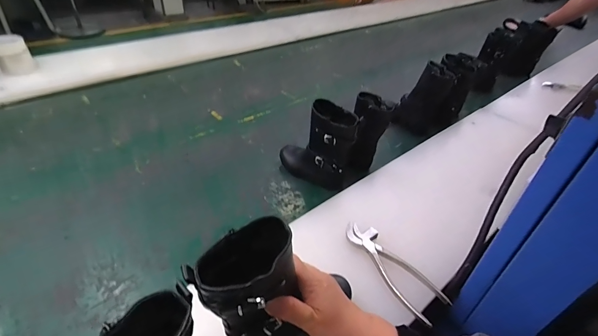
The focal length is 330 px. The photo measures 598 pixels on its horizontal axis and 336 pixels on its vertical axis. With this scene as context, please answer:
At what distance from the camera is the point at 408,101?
95.4 centimetres

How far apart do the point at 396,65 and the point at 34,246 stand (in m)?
1.612

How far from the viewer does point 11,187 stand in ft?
2.243

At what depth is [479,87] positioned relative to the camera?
105.9 centimetres

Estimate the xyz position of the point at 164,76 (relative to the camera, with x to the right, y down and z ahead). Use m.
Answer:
(-0.485, -0.331, 1.175)

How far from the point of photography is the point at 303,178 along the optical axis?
74.6cm

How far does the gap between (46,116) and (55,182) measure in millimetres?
332

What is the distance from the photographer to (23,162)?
0.752 metres

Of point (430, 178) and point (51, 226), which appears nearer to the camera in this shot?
point (51, 226)

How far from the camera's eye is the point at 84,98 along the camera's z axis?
1.017 meters

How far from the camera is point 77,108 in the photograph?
3.173 feet

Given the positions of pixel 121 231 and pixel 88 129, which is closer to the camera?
pixel 121 231

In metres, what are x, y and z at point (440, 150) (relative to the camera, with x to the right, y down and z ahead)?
(0.420, -0.053, 0.970)

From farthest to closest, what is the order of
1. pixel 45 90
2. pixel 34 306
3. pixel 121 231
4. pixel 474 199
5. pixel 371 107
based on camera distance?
pixel 45 90, pixel 474 199, pixel 371 107, pixel 121 231, pixel 34 306

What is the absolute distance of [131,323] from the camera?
0.250m

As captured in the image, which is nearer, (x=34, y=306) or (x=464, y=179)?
(x=34, y=306)

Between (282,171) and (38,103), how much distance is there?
2.571 feet

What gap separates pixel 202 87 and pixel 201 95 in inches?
2.15

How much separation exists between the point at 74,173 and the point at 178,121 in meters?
0.296

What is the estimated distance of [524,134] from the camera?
0.817 metres

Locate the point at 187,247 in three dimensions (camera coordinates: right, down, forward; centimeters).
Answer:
(-19.7, 14.1, 57.5)

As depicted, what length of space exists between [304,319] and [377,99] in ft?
1.701

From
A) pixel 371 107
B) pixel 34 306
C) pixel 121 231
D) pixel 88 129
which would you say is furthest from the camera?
pixel 88 129
